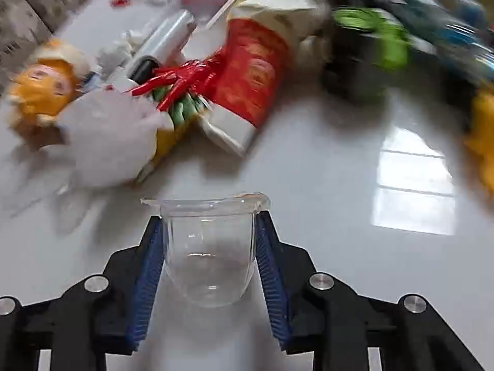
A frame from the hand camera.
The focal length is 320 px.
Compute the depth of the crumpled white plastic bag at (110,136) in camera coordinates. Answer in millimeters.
155 mm.

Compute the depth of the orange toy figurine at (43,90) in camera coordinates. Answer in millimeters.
221 mm.

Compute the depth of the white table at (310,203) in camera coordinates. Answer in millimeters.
148 mm.

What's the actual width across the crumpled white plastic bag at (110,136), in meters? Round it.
0.06 m.

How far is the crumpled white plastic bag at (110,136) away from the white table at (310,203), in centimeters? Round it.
10 cm.

